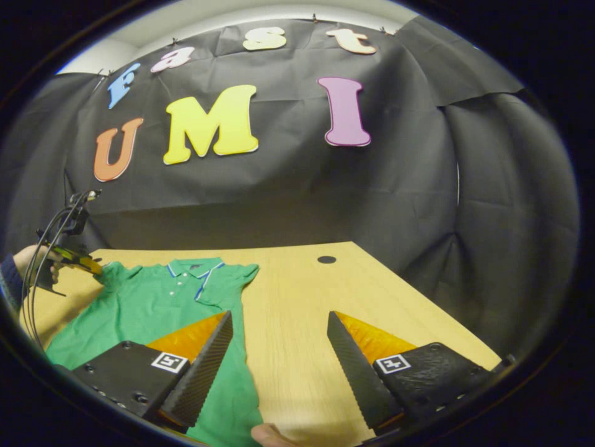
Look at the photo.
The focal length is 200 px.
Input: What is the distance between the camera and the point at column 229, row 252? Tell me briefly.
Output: Around 621 mm.
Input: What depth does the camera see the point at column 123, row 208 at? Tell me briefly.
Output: The point at column 123, row 208 sits about 538 mm away.
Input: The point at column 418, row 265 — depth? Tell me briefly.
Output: Estimated at 630 mm.
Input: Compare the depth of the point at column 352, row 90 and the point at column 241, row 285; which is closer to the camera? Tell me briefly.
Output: The point at column 241, row 285 sits closer.
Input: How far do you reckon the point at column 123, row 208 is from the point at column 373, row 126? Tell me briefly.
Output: approx 969 mm
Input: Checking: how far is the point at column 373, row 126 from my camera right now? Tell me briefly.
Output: About 564 mm from the camera.
